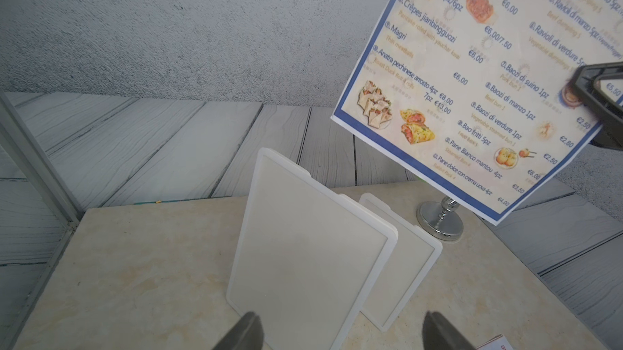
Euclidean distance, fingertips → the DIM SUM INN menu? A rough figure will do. 0.21 m
